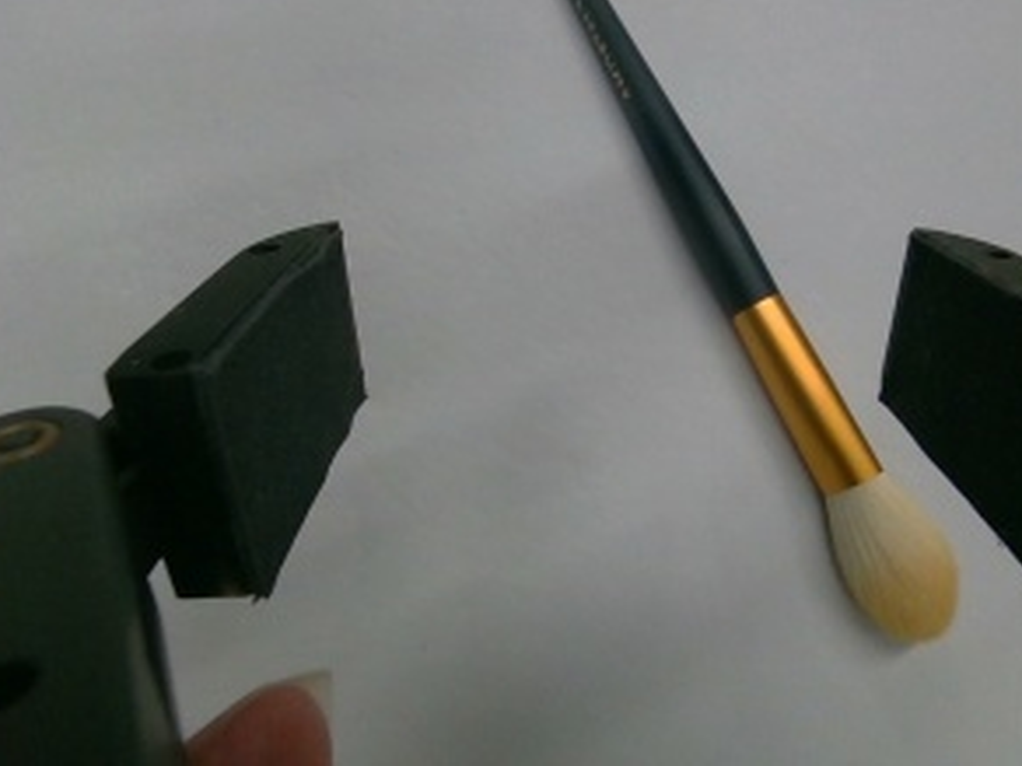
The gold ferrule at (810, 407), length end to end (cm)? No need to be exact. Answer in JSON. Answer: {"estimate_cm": 4}
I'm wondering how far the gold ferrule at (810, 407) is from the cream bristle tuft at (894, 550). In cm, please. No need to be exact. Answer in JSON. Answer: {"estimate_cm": 4}
